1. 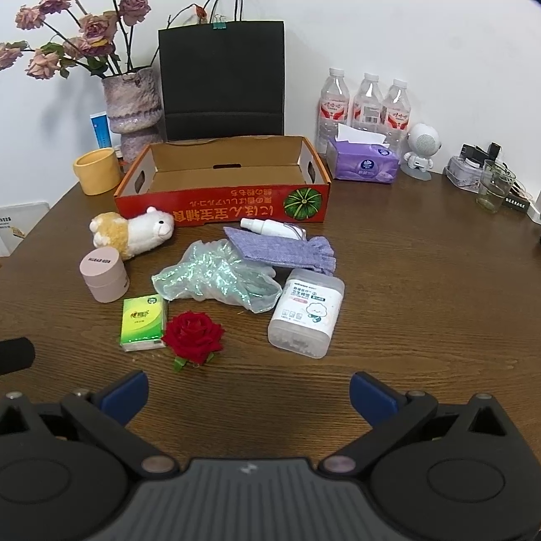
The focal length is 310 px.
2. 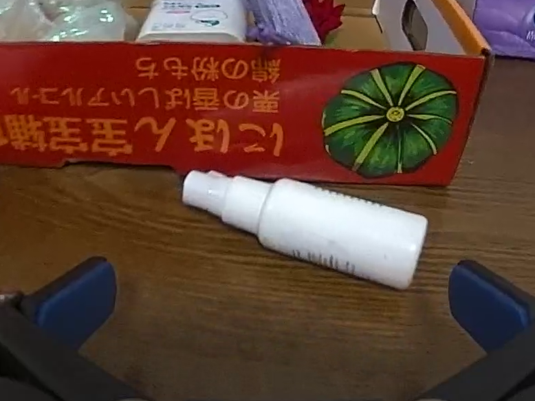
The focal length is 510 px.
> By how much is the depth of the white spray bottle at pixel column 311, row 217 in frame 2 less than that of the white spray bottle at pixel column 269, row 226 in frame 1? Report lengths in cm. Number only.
24.6
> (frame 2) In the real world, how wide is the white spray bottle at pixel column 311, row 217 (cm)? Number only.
2.8
